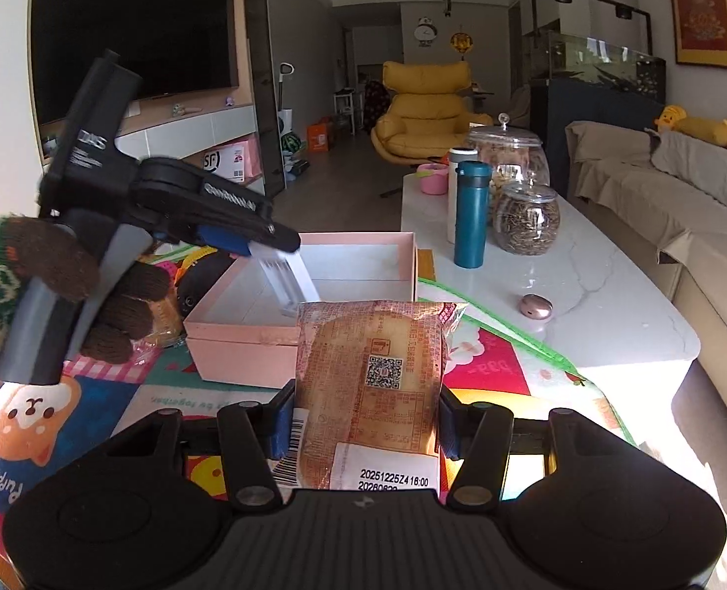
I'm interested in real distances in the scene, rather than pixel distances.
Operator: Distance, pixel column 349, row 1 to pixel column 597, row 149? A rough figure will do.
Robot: 484 centimetres
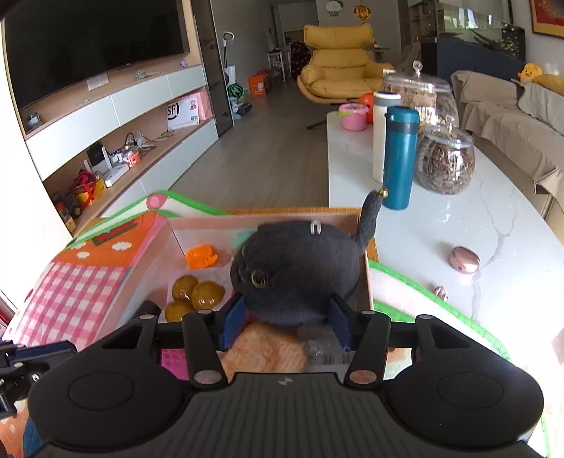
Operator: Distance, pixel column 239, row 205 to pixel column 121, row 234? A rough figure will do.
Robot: 99 centimetres
